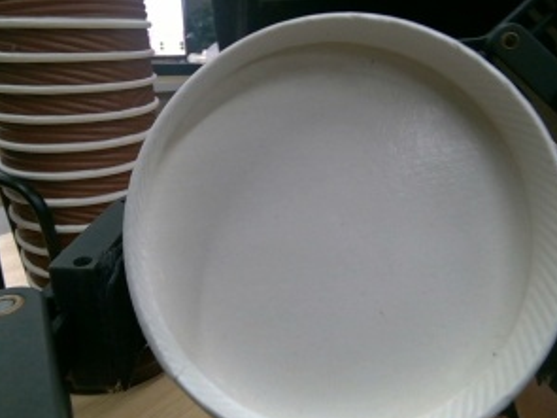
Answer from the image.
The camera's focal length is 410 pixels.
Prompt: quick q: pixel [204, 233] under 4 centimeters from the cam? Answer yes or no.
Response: no

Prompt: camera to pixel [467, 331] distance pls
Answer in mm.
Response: 78 millimeters

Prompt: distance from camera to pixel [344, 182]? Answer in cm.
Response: 8.7 centimeters

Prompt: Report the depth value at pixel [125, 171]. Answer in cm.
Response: 21.1 centimeters

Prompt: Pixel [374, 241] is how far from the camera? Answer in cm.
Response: 8.5 centimeters

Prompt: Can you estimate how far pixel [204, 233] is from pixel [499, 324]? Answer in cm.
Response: 5.9 centimeters

